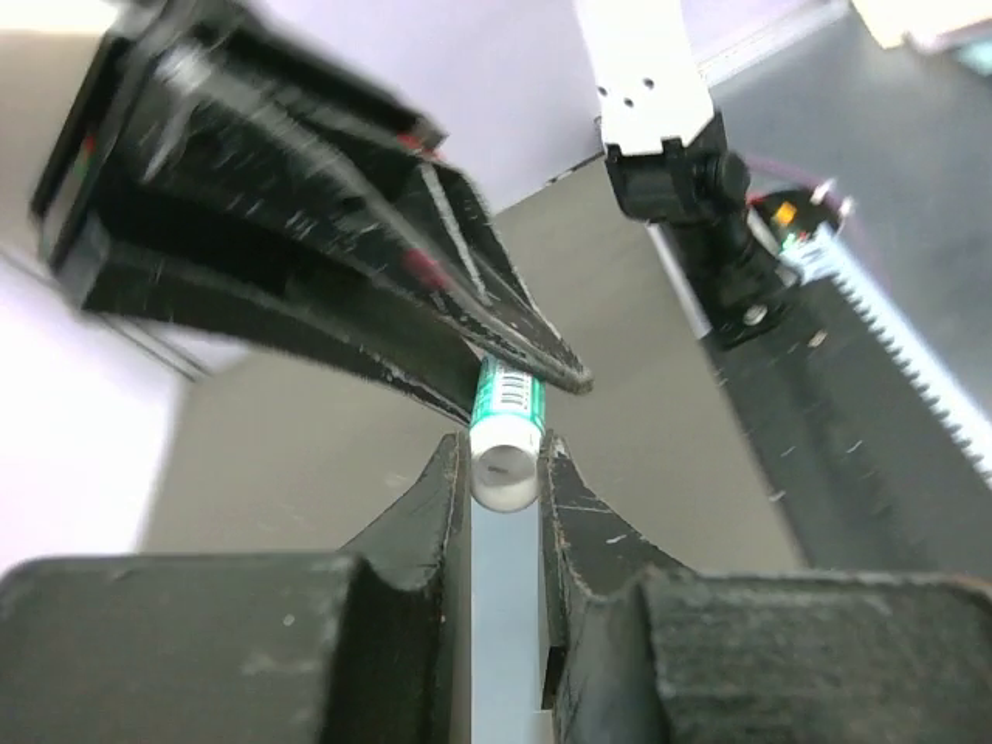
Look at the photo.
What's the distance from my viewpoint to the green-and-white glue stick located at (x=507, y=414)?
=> 14.5 centimetres
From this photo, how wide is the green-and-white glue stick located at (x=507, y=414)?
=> 1.7 centimetres
